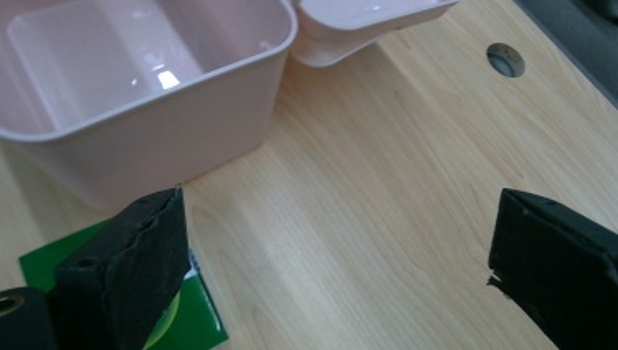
Q1. Please report the distance between the lens and the box located at (114,75).
a: 515 mm
b: 308 mm
c: 184 mm
d: 110 mm
A1. b

Q2. For the spot at (349,35) and the spot at (356,156), which is farther from the camera?
a: the spot at (356,156)
b: the spot at (349,35)
A2. a

Q3. Estimate, in the real 3D scene, the distance from the box located at (114,75) to the spot at (445,220).
a: 167 mm
b: 89 mm
c: 591 mm
d: 314 mm
A3. d

Q4. Quick sanity check: the spot at (445,220) more than 200 mm out from the camera?
a: No
b: Yes
A4. b

Q5. depth of the spot at (443,324)
a: 281 mm
b: 152 mm
c: 519 mm
A5. a

